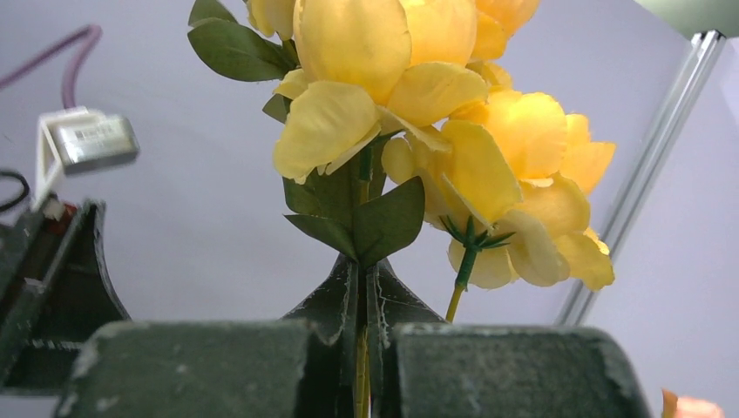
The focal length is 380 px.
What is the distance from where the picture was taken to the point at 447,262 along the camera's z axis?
589mm

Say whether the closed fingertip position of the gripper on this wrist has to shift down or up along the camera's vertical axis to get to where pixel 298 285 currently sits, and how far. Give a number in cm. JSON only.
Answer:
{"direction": "down", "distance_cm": 9.1}

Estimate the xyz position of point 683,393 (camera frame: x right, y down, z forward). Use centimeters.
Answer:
(43.3, 25.1, 51.3)

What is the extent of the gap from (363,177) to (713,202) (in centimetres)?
66.2

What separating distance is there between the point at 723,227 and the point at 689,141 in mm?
153

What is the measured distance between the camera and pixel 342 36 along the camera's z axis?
3.22 inches

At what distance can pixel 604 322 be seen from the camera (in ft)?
2.06

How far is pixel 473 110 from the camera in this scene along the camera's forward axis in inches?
3.63

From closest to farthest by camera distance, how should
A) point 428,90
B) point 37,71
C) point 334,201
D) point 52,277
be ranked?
point 428,90 → point 334,201 → point 52,277 → point 37,71

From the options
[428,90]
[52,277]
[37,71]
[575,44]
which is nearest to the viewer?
[428,90]

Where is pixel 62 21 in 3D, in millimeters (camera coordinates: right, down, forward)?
(-334, -207, 409)

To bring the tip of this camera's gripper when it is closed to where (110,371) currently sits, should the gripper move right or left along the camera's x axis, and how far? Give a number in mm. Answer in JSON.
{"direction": "left", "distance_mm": 20}

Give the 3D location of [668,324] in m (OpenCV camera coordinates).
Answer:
(0.440, 0.166, 0.544)

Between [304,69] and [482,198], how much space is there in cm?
5.5

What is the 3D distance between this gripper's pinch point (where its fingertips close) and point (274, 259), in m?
0.40

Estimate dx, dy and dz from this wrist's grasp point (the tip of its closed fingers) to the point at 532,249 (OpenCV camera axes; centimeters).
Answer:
(4.6, -0.6, -4.7)

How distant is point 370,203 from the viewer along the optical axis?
0.10 m

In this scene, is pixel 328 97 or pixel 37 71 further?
pixel 37 71

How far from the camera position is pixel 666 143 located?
2.012ft

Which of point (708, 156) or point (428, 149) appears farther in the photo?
point (708, 156)

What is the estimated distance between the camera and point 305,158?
95 mm

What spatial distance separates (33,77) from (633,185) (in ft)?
2.78

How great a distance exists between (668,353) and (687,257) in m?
0.14

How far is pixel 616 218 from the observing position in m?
0.63

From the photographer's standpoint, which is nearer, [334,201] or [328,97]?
[328,97]

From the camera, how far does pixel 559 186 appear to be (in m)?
0.10

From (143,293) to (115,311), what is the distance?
0.33 meters
